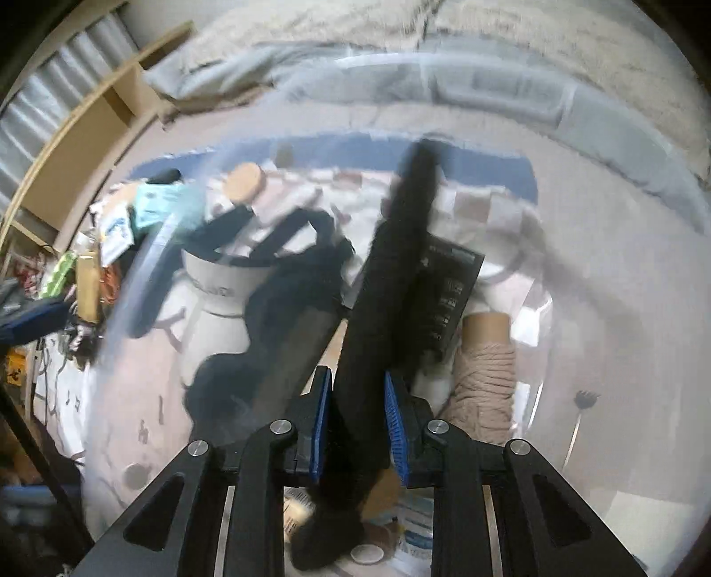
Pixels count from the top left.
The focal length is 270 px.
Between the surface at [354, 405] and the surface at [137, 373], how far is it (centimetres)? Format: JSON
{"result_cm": 36.3}
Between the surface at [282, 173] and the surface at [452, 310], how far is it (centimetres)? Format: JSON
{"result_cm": 30.7}
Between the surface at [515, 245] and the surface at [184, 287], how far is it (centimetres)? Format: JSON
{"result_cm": 40.9}
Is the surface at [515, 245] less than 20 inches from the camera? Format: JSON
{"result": true}
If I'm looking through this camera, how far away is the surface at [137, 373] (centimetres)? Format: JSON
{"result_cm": 28.7}
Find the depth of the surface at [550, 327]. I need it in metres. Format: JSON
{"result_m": 0.222}
